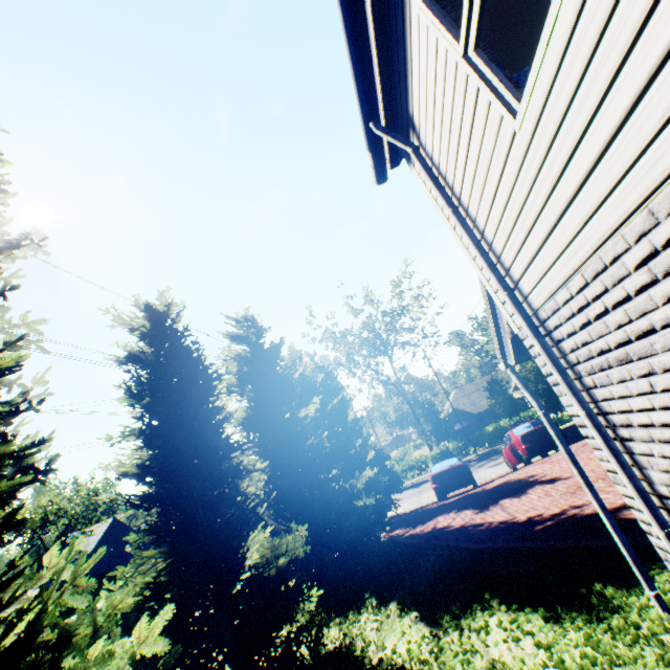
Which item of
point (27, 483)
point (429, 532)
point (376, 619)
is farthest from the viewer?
point (429, 532)

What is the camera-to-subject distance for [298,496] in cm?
1154

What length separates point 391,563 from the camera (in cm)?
791

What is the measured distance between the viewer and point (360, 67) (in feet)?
12.5

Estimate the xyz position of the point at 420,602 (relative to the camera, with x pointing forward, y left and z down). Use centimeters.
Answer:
(662, -169, 528)

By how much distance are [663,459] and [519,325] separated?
1.70 m

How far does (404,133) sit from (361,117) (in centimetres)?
61

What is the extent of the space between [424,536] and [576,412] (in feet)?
26.3

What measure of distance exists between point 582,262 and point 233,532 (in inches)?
296

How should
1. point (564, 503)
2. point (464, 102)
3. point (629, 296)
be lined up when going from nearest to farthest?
point (629, 296) → point (464, 102) → point (564, 503)

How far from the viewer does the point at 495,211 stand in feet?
10.3

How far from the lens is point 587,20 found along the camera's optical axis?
1551 millimetres

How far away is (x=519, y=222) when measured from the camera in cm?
284

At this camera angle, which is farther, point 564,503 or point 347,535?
point 347,535

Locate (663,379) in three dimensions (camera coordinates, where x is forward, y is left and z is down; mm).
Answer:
(2109, -2067, 280)

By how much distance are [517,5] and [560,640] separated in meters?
7.74

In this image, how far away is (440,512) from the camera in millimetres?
11992

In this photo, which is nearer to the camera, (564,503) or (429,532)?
(564,503)

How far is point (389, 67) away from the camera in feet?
12.9

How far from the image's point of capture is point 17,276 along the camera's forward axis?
558 centimetres

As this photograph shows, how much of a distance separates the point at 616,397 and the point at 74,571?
169 inches

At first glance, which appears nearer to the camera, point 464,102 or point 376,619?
point 464,102

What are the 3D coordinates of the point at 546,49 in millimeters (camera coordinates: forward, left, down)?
(1828, -1157, -1557)
